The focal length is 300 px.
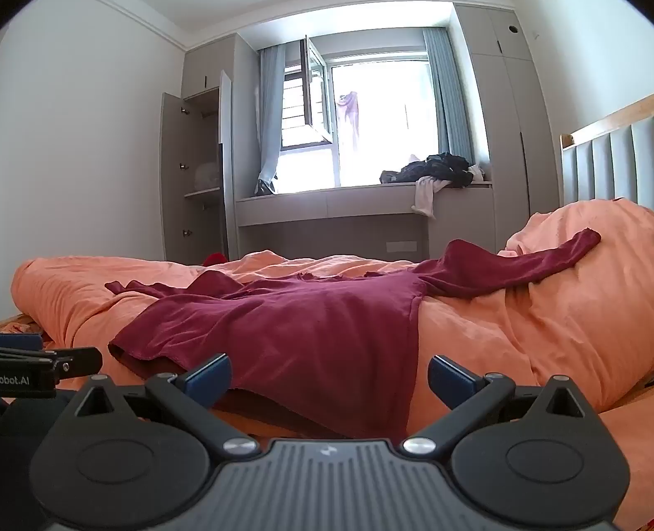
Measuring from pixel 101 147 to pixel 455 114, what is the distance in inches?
106.16

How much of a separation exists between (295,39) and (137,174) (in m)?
1.898

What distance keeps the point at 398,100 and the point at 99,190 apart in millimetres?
2750

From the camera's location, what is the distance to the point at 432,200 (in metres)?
1.873

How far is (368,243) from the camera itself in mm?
2590

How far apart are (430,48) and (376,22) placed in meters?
0.541

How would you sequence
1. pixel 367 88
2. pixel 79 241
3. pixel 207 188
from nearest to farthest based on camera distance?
1. pixel 79 241
2. pixel 207 188
3. pixel 367 88

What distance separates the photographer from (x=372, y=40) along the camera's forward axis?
2315 mm

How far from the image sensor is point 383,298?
0.411 metres

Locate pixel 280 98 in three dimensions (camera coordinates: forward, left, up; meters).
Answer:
(2.507, 0.433, 1.548)

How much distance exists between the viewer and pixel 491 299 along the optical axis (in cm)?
44.6

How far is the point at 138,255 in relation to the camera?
1.881 m

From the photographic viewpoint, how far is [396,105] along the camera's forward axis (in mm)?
2747

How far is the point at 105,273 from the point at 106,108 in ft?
5.076

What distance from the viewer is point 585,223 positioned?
0.533m

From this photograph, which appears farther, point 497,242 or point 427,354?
point 497,242

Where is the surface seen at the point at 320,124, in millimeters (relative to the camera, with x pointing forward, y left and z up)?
(2416, 56, 1199)

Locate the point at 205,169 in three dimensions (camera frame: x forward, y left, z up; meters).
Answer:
(2.414, 1.045, 0.835)

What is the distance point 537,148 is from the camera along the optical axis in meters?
1.701

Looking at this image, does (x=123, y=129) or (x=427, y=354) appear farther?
(x=123, y=129)

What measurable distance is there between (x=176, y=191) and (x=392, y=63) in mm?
2370

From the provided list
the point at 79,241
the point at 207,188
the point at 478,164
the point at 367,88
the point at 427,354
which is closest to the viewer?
the point at 427,354

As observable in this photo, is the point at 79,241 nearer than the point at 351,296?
No
